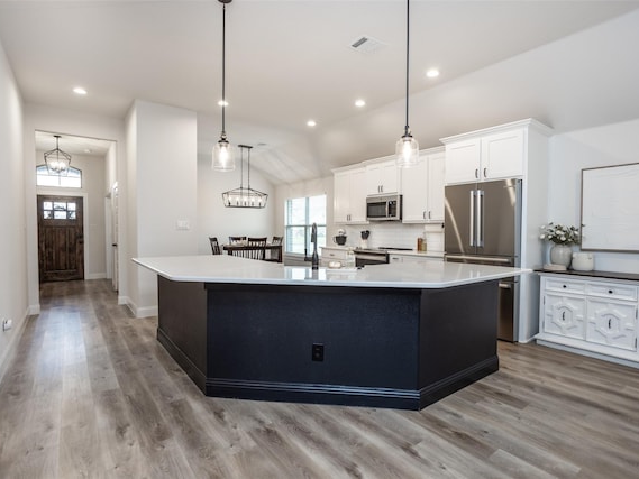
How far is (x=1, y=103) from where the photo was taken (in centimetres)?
334

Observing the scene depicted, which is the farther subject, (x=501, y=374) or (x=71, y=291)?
(x=71, y=291)

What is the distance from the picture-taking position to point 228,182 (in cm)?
897

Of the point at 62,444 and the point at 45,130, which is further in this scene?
the point at 45,130

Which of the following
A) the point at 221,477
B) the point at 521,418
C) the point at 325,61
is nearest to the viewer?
the point at 221,477

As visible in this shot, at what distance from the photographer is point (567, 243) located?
380cm

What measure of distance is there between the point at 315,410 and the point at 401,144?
6.38 feet

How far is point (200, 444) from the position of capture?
6.64 ft

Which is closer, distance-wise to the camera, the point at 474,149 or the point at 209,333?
the point at 209,333

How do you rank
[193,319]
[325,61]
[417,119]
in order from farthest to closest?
[417,119] > [325,61] > [193,319]

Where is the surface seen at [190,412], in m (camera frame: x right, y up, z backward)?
(-0.82, -1.11, -2.39)

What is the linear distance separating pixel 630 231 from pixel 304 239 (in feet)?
19.7

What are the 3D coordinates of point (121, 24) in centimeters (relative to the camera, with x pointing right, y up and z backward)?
(-157, 171, -298)

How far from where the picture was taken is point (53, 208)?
26.2ft

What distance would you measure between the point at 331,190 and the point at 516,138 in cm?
411

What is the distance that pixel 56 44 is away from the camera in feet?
11.0

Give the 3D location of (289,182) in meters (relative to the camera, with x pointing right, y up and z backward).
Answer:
(-0.71, 1.37, -8.83)

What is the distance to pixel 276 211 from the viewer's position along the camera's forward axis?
949 centimetres

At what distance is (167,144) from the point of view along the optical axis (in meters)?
4.98

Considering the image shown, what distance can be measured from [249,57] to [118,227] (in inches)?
153

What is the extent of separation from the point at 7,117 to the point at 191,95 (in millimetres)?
1794

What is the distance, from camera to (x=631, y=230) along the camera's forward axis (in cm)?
348

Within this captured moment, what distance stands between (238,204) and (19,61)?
4.09 m
